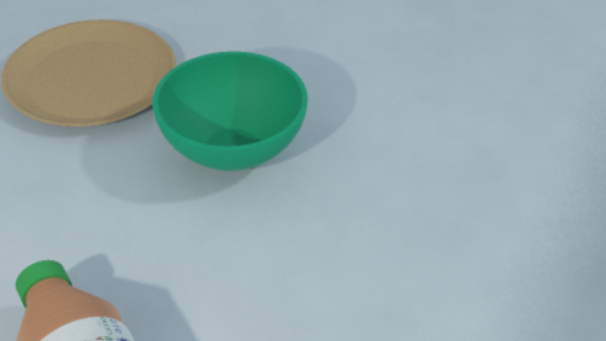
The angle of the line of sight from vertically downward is 47°.
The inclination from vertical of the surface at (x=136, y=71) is 90°.
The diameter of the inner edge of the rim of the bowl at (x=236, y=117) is 9.9 cm.
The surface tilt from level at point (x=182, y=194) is 0°.
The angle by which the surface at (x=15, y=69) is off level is 29°.
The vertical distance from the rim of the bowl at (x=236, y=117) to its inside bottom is 4.5 cm.
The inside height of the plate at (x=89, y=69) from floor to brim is 0.8 cm.
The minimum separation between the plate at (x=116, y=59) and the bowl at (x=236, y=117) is 3.0 cm.
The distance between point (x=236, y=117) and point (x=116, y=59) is 12.6 cm.
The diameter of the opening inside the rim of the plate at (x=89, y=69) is 12.8 cm.
